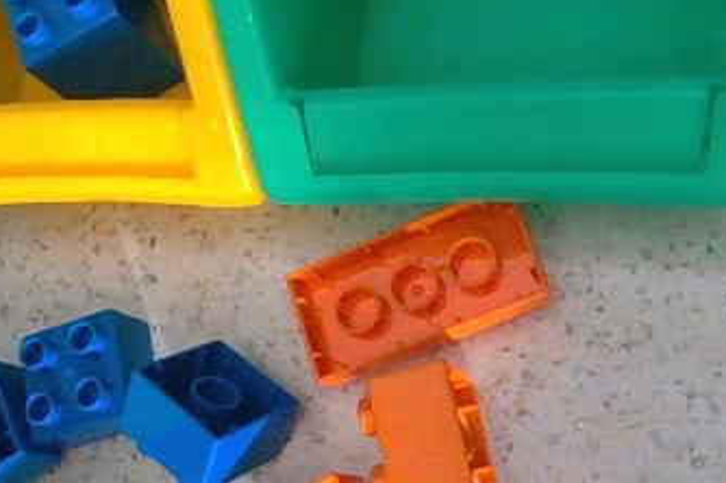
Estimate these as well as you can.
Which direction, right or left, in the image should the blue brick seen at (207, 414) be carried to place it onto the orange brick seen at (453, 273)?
right
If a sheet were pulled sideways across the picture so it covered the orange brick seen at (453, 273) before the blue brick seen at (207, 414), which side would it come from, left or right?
right
